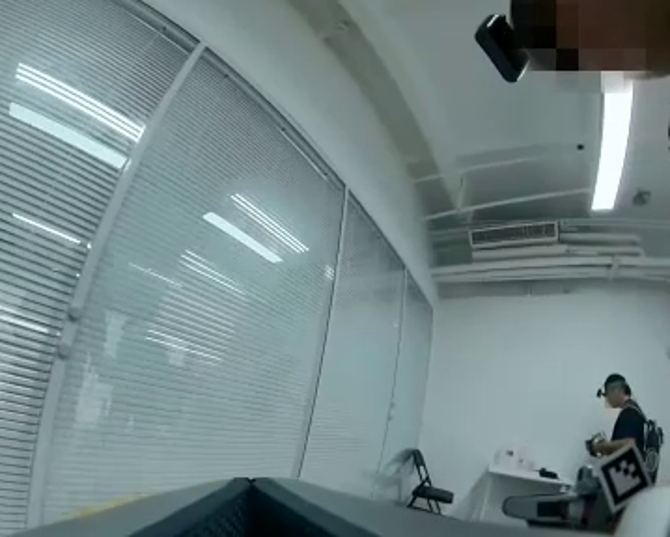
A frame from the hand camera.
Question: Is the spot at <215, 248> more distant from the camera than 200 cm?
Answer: no

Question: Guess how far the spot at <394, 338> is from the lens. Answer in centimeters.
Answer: 228.4 cm

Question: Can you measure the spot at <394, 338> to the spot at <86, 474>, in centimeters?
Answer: 218.1 cm

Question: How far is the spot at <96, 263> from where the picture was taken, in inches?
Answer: 22.5 in

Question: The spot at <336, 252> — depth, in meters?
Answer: 1.651 m

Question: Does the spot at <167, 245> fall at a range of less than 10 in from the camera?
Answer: no

